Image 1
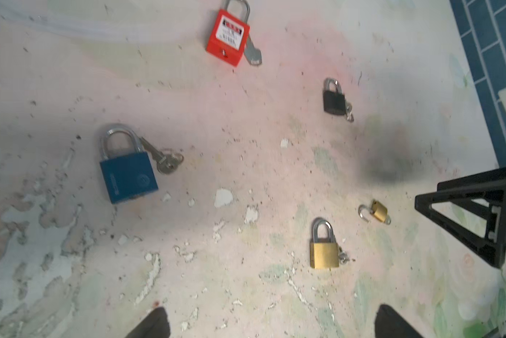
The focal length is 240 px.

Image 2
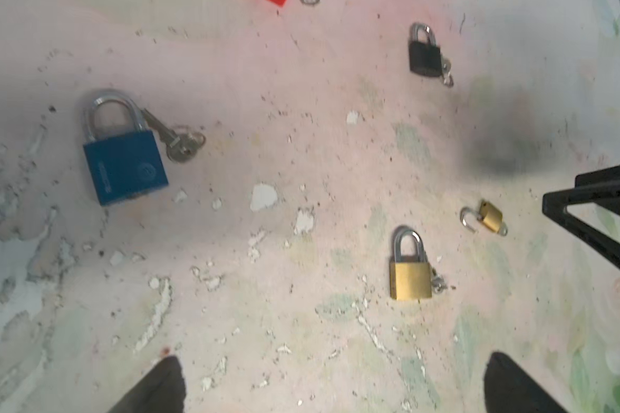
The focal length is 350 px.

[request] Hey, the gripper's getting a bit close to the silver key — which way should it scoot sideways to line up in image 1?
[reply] Left
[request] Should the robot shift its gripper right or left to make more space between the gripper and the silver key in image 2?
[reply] Right
